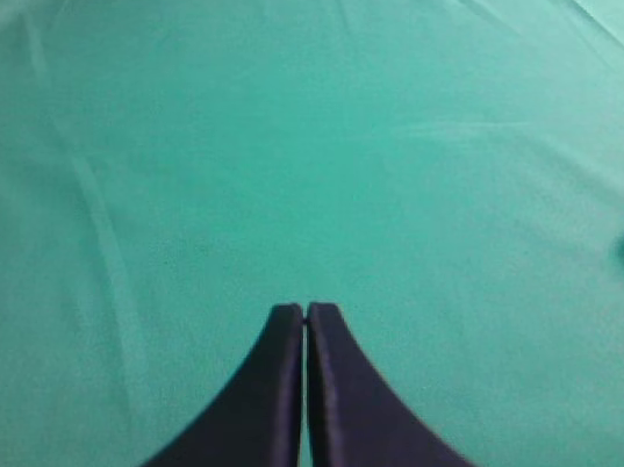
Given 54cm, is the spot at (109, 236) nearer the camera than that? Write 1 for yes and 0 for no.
1
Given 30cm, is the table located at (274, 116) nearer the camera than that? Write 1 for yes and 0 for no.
0
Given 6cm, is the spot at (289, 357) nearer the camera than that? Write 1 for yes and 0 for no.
0
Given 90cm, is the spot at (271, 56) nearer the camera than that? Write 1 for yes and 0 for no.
1
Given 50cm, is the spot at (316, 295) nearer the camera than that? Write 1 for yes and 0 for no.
1
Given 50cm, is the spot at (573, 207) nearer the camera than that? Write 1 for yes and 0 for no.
1
